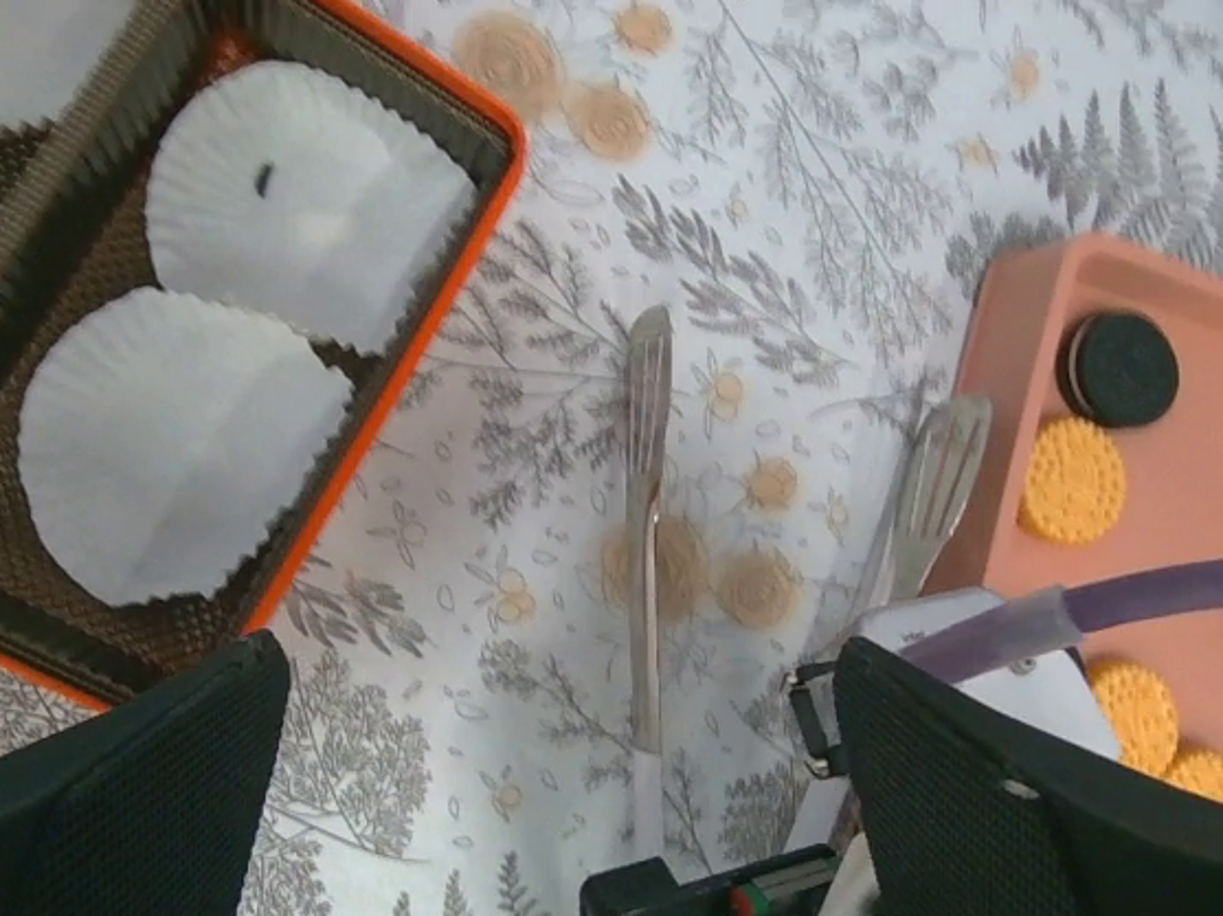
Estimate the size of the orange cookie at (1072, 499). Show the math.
Physical size ≈ 4.6 cm
Opposite edges: (1064, 544), (1087, 423)
Size in the image = √((1087 − 1064)² + (544 − 423)²) = 123 px
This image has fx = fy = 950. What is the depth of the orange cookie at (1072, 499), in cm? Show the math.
Depth = focal length × physical size / size in the image = 950 × 4.6 / 123 = 35.5 cm
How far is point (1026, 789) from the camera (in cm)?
8.9
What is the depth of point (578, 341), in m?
0.332
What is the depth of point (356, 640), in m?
0.308
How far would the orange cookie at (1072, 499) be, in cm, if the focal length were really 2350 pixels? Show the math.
Depth = focal length × physical size / size in the image = 2350 × 4.6 / 123 = 87.9 cm
